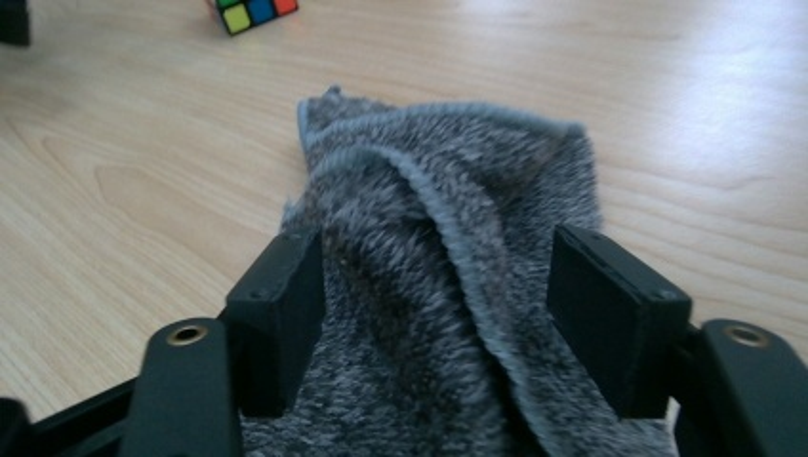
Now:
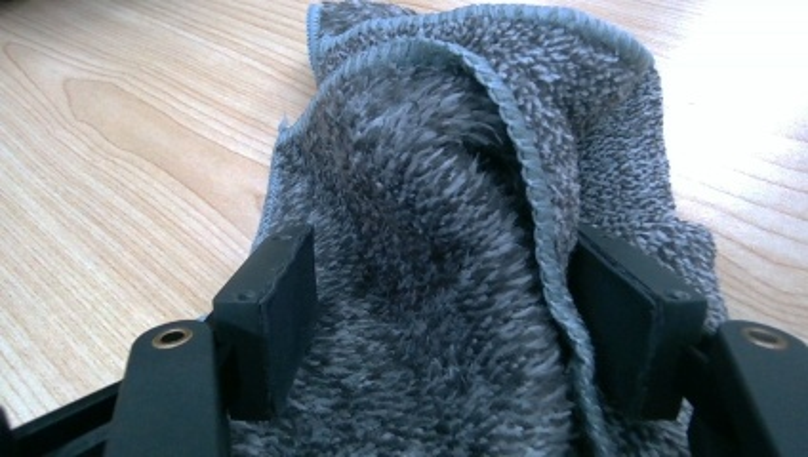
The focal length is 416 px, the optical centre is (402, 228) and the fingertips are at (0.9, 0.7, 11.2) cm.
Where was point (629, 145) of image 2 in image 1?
[569, 204]
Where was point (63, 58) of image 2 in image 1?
[94, 148]
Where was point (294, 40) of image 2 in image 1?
[289, 121]
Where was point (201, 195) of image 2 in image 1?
[215, 265]
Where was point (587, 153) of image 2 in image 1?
[535, 211]
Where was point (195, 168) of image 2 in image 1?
[209, 241]
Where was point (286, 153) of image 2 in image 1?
[291, 227]
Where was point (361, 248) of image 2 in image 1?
[352, 305]
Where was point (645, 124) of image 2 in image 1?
[581, 185]
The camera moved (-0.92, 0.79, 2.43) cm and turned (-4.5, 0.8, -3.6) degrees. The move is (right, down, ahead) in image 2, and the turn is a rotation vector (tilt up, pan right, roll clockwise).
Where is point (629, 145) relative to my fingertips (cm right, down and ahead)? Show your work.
Same point in image 1: (569, 204)
Lens distortion: small
Corrected for the turn = (569, 204) rotated by (4.5, -0.8, 3.6) degrees = (566, 182)
Parallax in x = 566 - 629 = -63 px
Pixels from centre = 566 - 402 = 164 px
Depth = (focal length * move right - pixels from centre * move ahead) / parallax = (416 * (-0.92) - 164 * 2.43) / (-63) = (-382.72 - 398.52) / (-63) = -781.24 / (-63) = 12.4 cm
Right of the camera = (x - centre x) * depth / focal length = (629 - 402) * 12.4 / 416 = 6.8 cm
Down from the camera = (y - centre y) * depth / focal length = (145 - 228) * 12.4 / 416 = -2.5 cm
From the fingertips = (right, down, depth) - fingertips = (6.8, -2.5, 12.4) - (0.9, 0.7, 11.2) = (5.9, -3.2, 1.2) cm
Between the fingers? no
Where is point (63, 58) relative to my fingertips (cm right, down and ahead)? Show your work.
Same point in image 1: (94, 148)
Lens distortion: small
Corrected for the turn = (94, 148) rotated by (4.5, -0.8, 3.6) degrees = (85, 92)
Parallax in y = 92 - 58 = 34 px
Pixels from centre = 92 - 228 = -136 px
Depth = (focal length * move down - pixels from centre * move ahead) / parallax = (416 * 0.79 - (-136) * 2.43) / 34 = (328.64 - (-330.48)) / 34 = 659.12 / 34 = 19.4 cm
Right of the camera ≈ -16.0 cm
Down from the camera ≈ -8.0 cm
From the fingertips = (right, down, depth) - fingertips = (-16.0, -8.0, 19.4) - (0.9, 0.7, 11.2) = (-16.9, -8.7, 8.2) cm
Between the fingers? no
